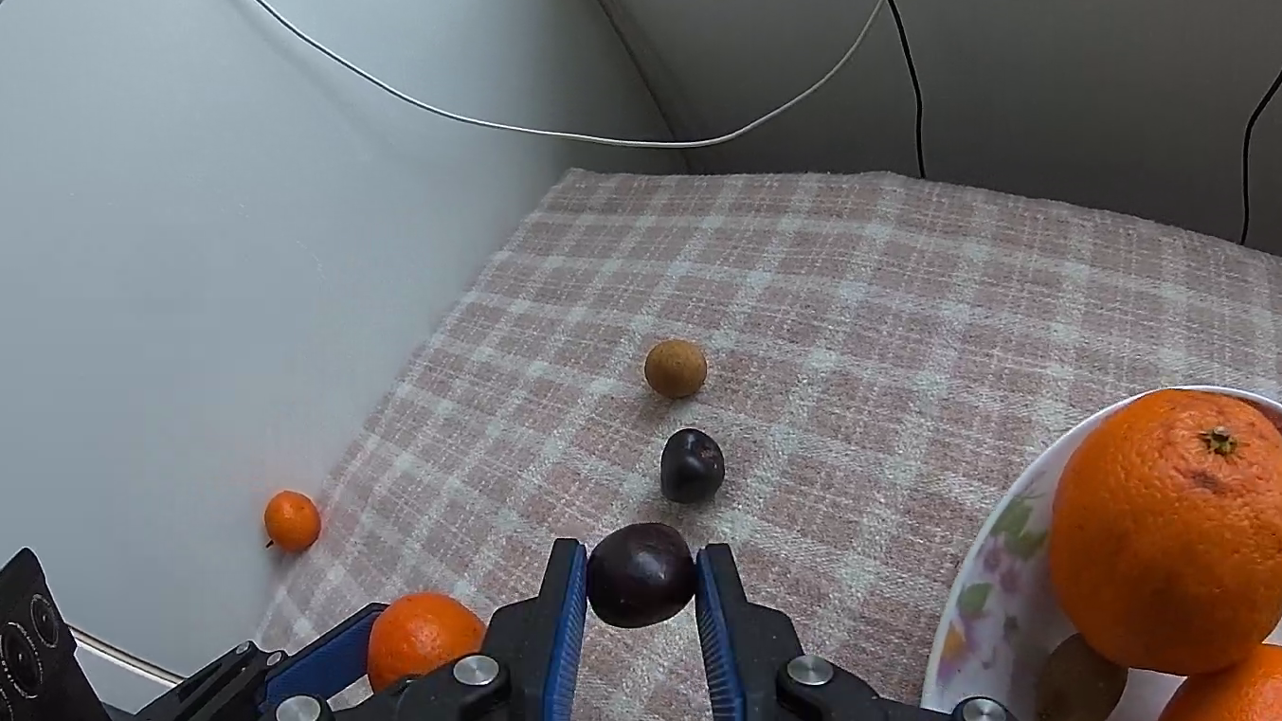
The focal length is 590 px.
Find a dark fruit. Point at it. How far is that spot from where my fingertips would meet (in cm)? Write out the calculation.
Where the fingertips would meet: at (638, 573), depth ≈ 12.9 cm
Dark fruit: at (641, 576), depth ≈ 11.8 cm
Forward = object depth - fingertip depth = 11.8 - 12.9 = -1.1 cm
Right of the fingertips ≈ 0.1 cm
Down from the fingertips ≈ -0.2 cm
Distance = √(forward² + right² + down²) = √((-1.1)² + 0.1² + (-0.2)²) = 1.1 cm
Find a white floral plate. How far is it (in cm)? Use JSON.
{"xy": [1000, 627], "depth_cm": 12.5}
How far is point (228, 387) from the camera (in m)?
0.288
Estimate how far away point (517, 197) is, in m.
0.415
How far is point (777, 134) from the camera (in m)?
0.423
